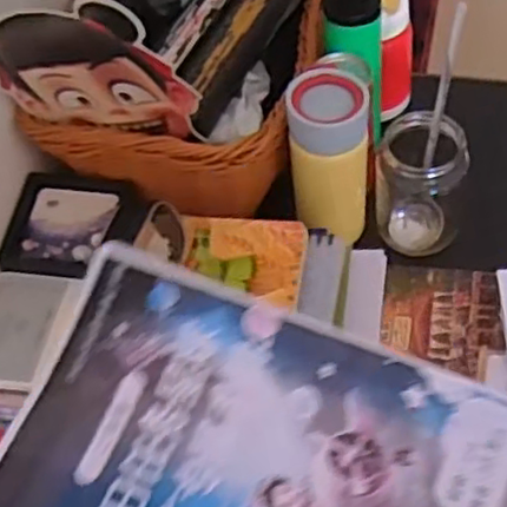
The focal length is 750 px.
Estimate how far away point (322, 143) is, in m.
0.600
